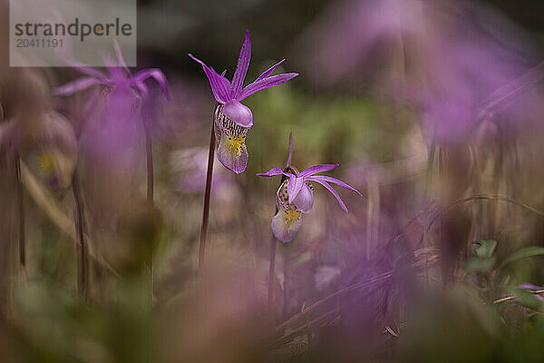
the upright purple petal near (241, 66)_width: 0.3 cm
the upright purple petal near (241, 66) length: 1.8 cm
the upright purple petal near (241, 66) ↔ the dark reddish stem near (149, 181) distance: 4.9 cm
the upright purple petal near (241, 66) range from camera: 28.1 cm
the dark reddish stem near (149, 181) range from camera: 30.7 cm
